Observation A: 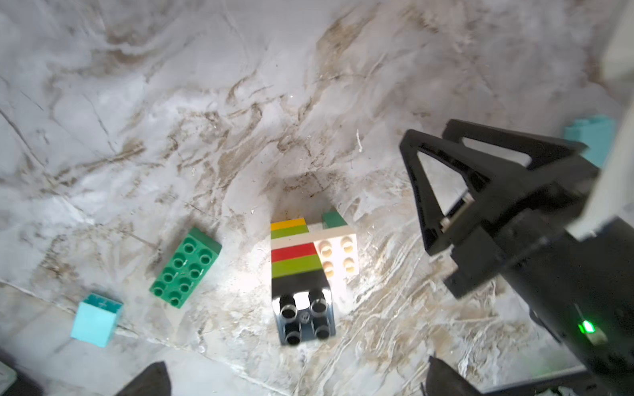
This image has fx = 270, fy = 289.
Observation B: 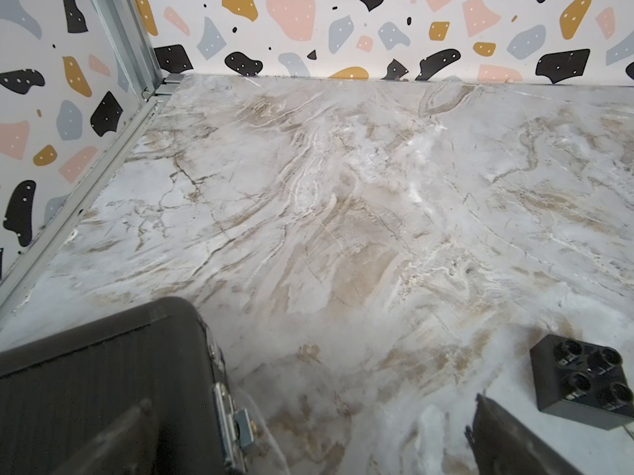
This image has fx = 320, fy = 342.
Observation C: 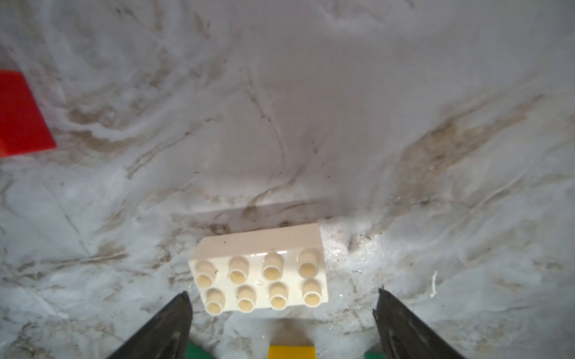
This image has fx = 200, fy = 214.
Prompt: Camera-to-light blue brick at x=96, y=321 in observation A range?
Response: 22.3 centimetres

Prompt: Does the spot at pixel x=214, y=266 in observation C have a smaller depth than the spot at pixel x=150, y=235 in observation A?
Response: yes

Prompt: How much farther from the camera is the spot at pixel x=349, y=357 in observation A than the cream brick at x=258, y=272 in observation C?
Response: 20.0 centimetres

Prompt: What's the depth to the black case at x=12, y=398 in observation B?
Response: 11.0 centimetres

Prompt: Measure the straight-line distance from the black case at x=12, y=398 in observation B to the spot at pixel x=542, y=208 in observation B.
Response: 32.7 centimetres

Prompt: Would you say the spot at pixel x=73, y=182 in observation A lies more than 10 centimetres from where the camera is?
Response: yes

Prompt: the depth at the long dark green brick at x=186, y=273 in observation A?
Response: 22.3 centimetres

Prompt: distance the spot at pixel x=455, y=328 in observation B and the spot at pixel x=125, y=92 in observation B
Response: 45.1 centimetres

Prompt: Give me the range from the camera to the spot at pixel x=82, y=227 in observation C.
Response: 11.3 centimetres

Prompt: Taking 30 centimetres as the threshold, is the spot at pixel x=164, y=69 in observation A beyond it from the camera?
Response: no

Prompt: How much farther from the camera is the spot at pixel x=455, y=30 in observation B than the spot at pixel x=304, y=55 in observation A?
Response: 16.1 centimetres

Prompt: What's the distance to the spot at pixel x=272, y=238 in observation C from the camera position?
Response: 9.9 centimetres

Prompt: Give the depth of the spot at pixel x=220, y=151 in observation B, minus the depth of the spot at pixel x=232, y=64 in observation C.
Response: 21.9 centimetres

